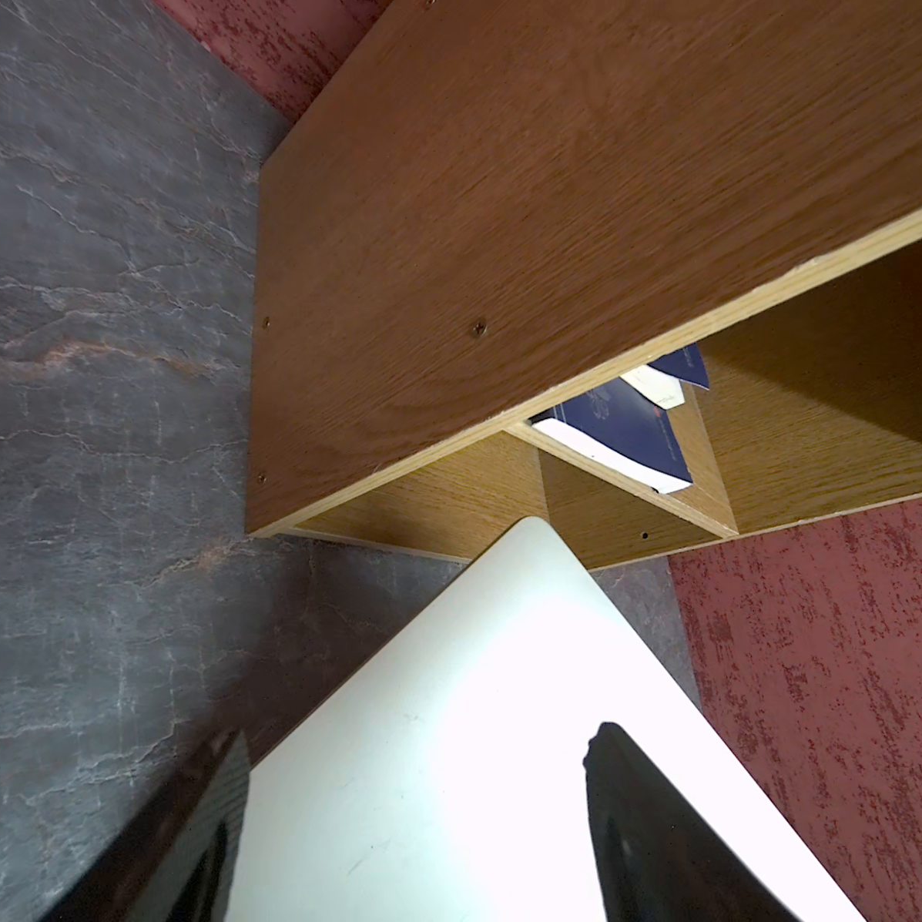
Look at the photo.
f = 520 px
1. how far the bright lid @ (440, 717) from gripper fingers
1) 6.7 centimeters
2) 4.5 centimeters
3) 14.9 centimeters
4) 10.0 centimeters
4
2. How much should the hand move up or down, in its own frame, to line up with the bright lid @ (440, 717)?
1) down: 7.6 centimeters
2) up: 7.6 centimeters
1
